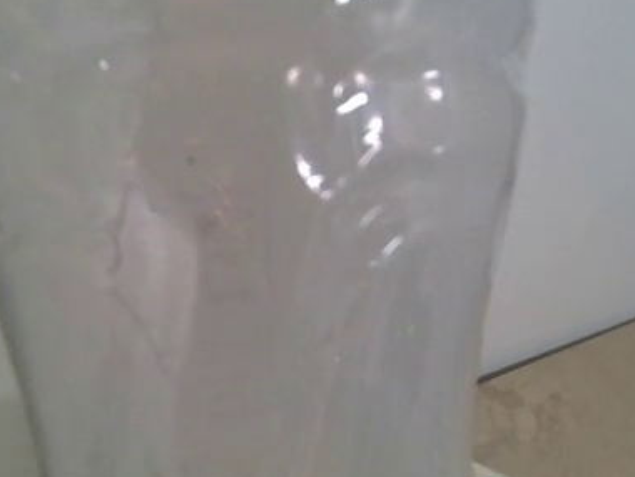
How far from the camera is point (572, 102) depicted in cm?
53.7

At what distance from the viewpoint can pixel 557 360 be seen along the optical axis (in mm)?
710

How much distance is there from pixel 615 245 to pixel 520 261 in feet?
0.403

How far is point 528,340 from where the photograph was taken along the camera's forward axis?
0.701 m

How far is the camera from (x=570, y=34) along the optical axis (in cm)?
49.8

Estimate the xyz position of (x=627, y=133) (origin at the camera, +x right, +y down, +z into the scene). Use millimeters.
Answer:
(274, -93, 586)

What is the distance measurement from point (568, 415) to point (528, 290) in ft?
0.433

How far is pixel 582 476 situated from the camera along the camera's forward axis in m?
0.592

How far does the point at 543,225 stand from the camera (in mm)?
607

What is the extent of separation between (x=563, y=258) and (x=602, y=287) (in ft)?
0.298

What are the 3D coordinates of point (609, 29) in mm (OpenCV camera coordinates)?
(224, -160, 511)

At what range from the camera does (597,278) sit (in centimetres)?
69.3

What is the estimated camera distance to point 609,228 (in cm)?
65.2

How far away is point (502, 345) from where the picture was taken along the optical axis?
68.6 cm

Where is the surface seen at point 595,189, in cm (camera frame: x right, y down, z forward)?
(25.7, -4.4, 61.0)
